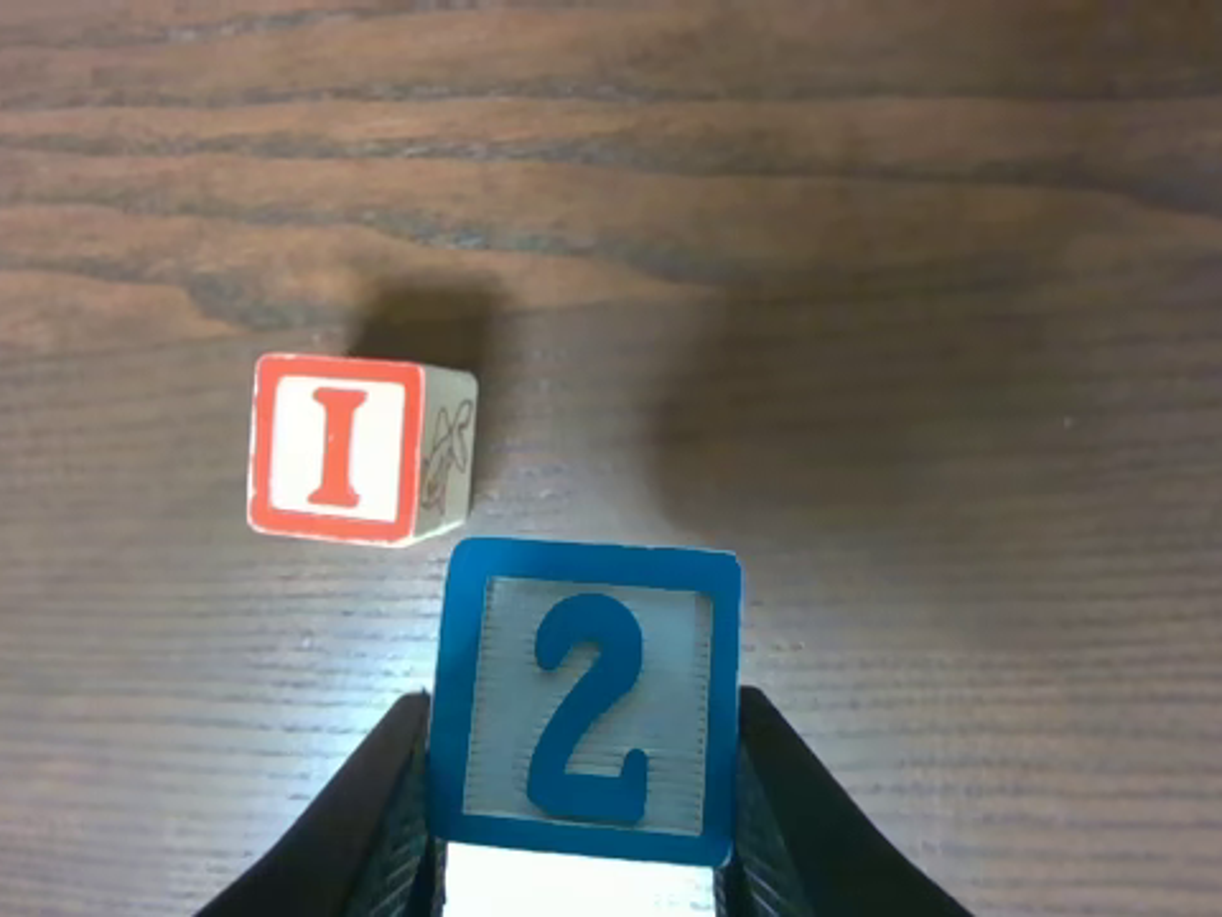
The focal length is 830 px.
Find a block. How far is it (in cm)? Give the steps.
Pixel: (581, 750)
Edges: (576, 852), (594, 547)
Span in the image = √((594 - 576)² + (852 - 547)²) = 306 px
Real span ≈ 2.9 cm
Depth = focal length × real span / span in the image = 830 × 2.9 / 306 = 7.9 cm
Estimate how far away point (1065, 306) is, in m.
0.142
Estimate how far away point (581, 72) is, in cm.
15.6
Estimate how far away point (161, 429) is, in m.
0.174
